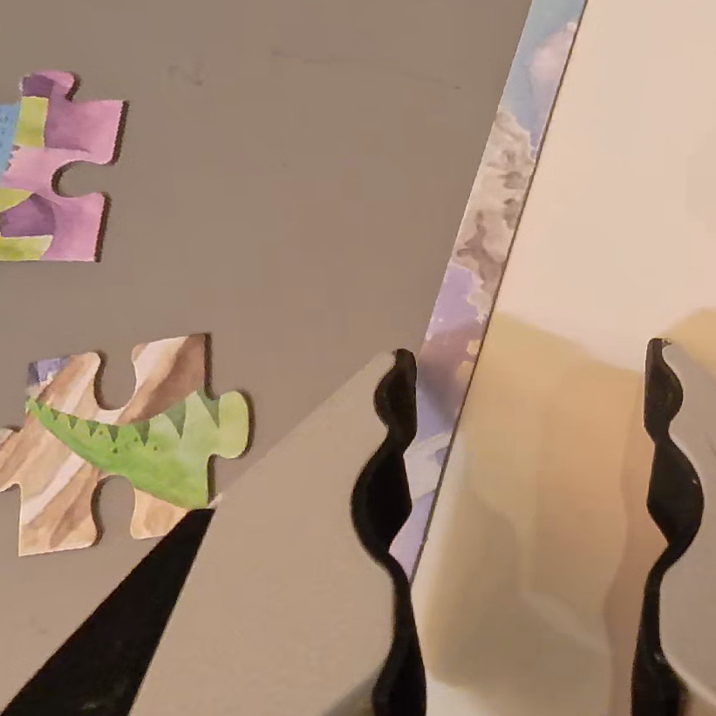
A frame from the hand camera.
**distance camera pixel (233, 626)
Use cm.**
8.0

**distance camera pixel (46, 1)
Use cm.**
23.4

**distance camera pixel (295, 248)
Use cm.**
18.2

**distance camera pixel (265, 552)
Use cm.**
9.0

